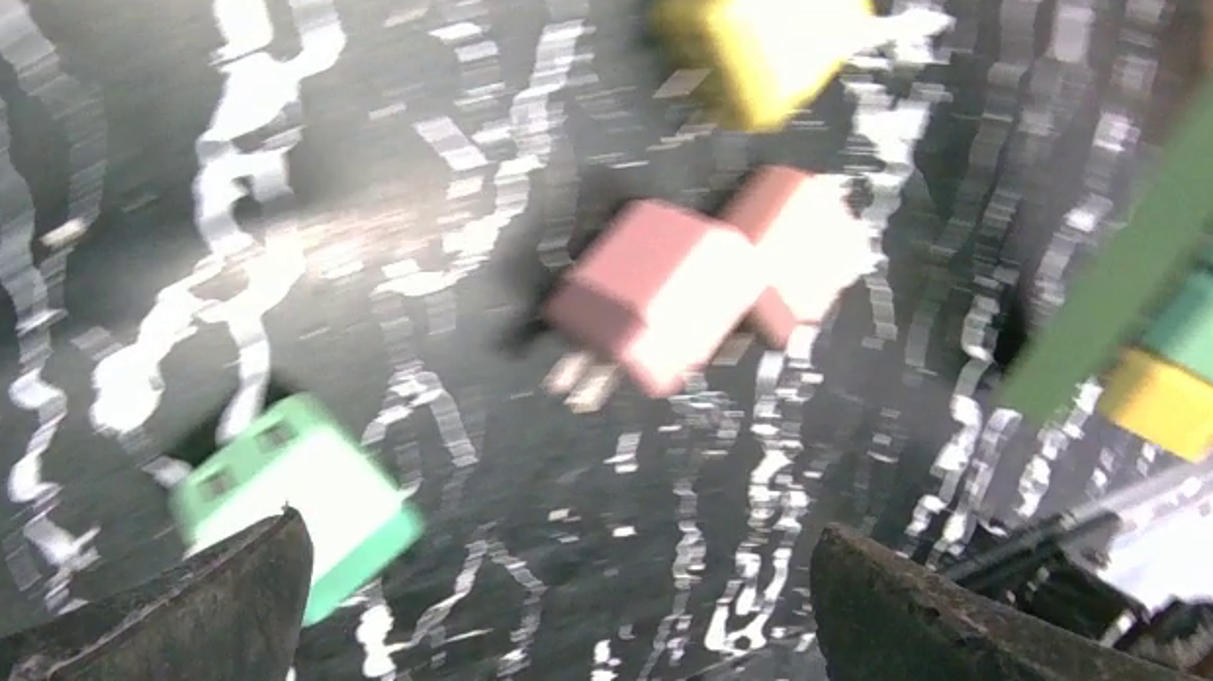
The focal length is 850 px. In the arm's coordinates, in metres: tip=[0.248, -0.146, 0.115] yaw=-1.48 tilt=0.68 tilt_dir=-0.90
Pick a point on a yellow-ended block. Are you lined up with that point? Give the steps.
Yellow-ended block: pixel (1170, 408)
Spot straight below the gripper: (346, 333)
Error right in the image ≈ 0.317 m
Error up in the image ≈ -0.082 m
Image right, in the arm's axes = (cos(yaw), sin(yaw)) = (cos(-1.48), sin(-1.48)) = (0.091, -0.996)
Image up, in the arm's axes = (-sin(yaw), cos(yaw)) = (0.996, 0.091)
Move = error right × image right + error up × image up = 0.317 × (0.091, -0.996) + (-0.082) × (0.996, 0.091) = (-0.053, -0.323) m
Target = tip + move = (0.248, -0.146) + (-0.053, -0.323) = (0.195, -0.469) m
Length of the move = √((-0.053)² + (-0.323)²) = 0.327 m
Lined up (within 0.02 m)? 0.327 ≥ 0.02, so no
